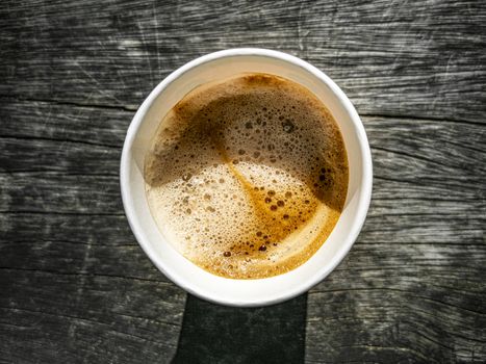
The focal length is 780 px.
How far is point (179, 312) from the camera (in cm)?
30.8
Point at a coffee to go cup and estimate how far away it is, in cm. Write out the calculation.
Location: (247, 177)
Edges: (234, 304), (259, 50)
Span in pixels = sqrt((259 - 234)^2 + (304 - 50)^2) = 255 px
True span ≈ 8.7 cm
Distance = focal length * true span / span in pixels = 780 * 8.7 / 255 = 26.6 cm
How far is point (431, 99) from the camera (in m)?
0.298
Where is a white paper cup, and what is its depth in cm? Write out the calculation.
Location: (159, 241)
Edges: (232, 50), (255, 304)
Span in pixels = sqrt((255 - 232)^2 + (304 - 50)^2) = 255 px
True span ≈ 8.1 cm
Distance = focal length * true span / span in pixels = 780 * 8.1 / 255 = 24.8 cm
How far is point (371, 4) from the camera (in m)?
0.297
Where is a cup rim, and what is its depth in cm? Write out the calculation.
Location: (363, 185)
Edges: (124, 148), (369, 202)
Span in pixels = sqrt((369 - 124)^2 + (202 - 148)^2) = 251 px
True span ≈ 7.7 cm
Distance = focal length * true span / span in pixels = 780 * 7.7 / 251 = 23.9 cm
